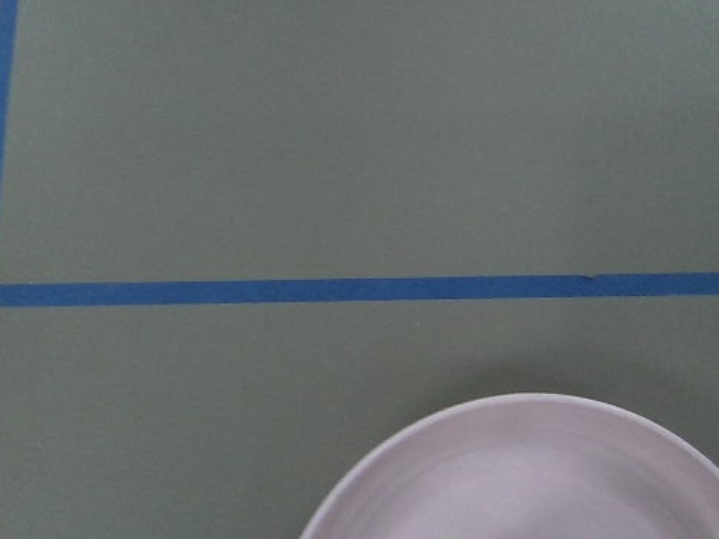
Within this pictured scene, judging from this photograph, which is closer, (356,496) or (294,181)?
(356,496)

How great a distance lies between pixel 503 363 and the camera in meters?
0.269

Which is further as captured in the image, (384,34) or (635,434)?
(384,34)

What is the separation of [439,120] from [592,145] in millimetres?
64

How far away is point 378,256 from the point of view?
0.278m

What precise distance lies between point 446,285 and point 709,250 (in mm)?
107

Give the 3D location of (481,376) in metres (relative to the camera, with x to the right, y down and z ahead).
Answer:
(0.048, 0.042, 0.268)

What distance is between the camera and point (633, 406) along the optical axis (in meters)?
0.264

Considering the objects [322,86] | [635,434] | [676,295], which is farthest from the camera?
[322,86]

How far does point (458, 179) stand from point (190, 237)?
0.369 ft

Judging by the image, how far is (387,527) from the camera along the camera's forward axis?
260 millimetres

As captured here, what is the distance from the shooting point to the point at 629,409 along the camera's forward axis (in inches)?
10.38

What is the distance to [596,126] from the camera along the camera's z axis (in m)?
0.281

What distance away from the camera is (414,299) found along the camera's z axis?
0.275 metres

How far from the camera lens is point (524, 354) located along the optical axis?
269mm

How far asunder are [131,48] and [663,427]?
268mm

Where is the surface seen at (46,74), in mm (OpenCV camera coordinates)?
(-133, -83, 298)

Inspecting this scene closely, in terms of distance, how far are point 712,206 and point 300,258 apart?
0.169 m

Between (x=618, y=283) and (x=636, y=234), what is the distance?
21 mm

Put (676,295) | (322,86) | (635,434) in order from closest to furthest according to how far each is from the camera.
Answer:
(635,434), (676,295), (322,86)

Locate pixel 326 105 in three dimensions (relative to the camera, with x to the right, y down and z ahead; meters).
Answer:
(-0.014, -0.069, 0.289)

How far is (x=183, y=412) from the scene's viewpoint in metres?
0.274
